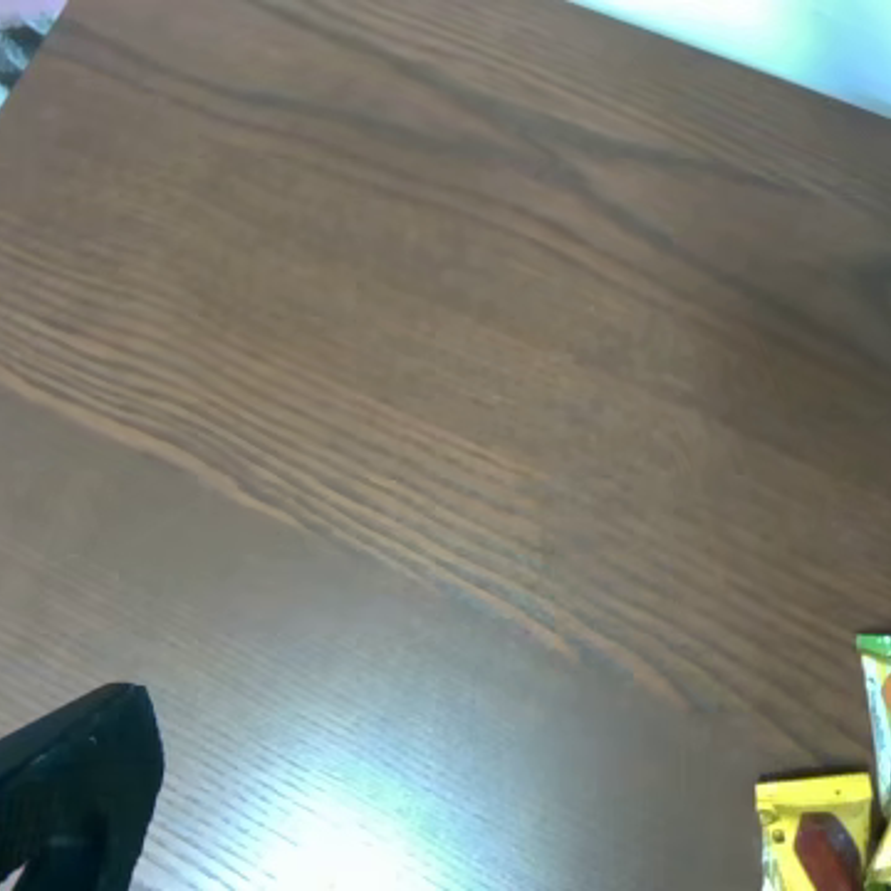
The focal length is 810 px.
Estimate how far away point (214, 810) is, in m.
0.405
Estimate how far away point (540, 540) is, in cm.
42.5
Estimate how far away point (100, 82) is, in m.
0.495
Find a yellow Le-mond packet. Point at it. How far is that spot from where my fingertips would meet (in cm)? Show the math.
Where the fingertips would meet: at (512, 730), depth ≈ 9.5 cm
Yellow Le-mond packet: at (815, 813), depth ≈ 37.8 cm
Ahead = object depth - fingertip depth = 37.8 - 9.5 = 28.3 cm
Right of the fingertips ≈ 14.0 cm
Down from the fingertips ≈ 14.0 cm
Straight-line distance = √(ahead² + right² + down²) = √(28.3² + 14.0² + 14.0²) = 34.5 cm
